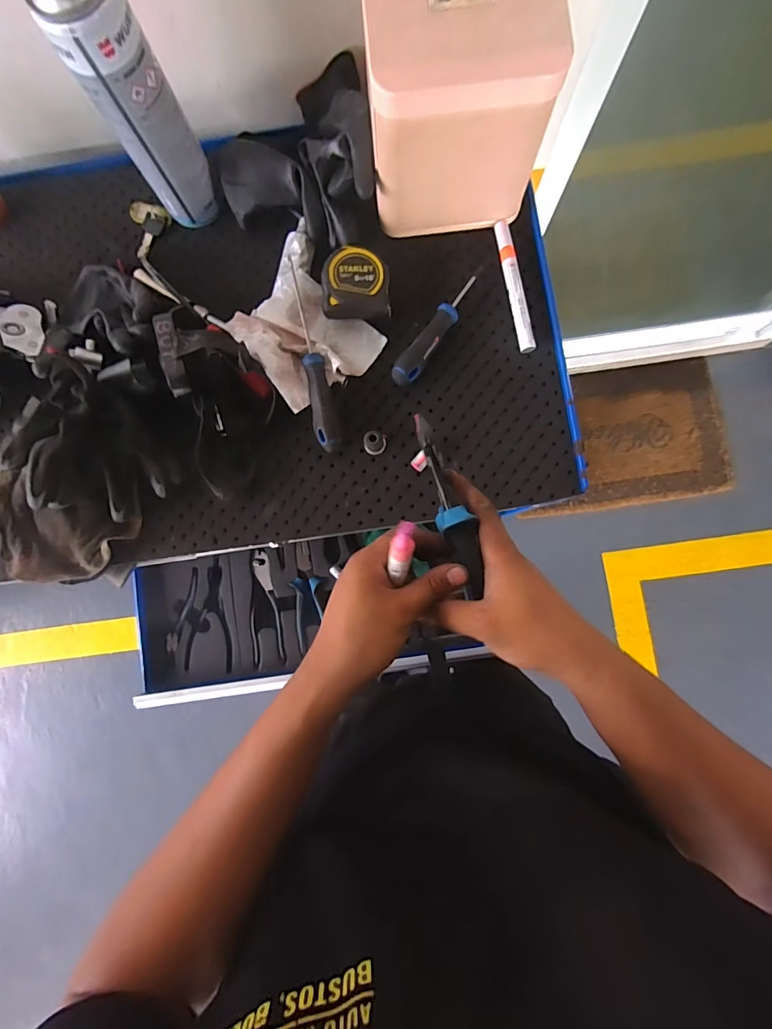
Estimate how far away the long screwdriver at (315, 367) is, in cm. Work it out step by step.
Edges: (291, 257), (322, 449)
Real size parallel to the image plane ≈ 20.5 cm
Apparent size = sqrt((322 - 291)^2 + (449 - 257)^2) = 194 px
Focal length ≈ 430 px
Distance = focal length * real size / apparent size = 430 * 20.5 / 194 = 45.4 cm
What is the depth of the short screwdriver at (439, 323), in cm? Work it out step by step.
Edges: (481, 271), (393, 382)
Real size parallel to the image plane ≈ 14.9 cm
Apparent size = sqrt((481 - 393)^2 + (382 - 271)^2) = 142 px
Distance = focal length * real size / apparent size = 430 * 14.9 / 142 = 45.1 cm
